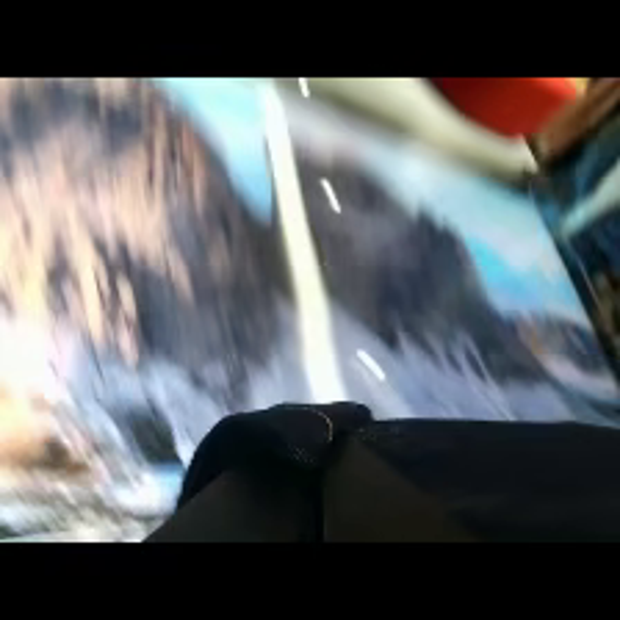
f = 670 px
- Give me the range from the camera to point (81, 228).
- 22.7 inches
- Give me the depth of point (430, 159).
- 41.4 inches
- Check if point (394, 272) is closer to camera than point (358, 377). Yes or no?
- no
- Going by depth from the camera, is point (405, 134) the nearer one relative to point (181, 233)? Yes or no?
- no
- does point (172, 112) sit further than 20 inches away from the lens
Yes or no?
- yes
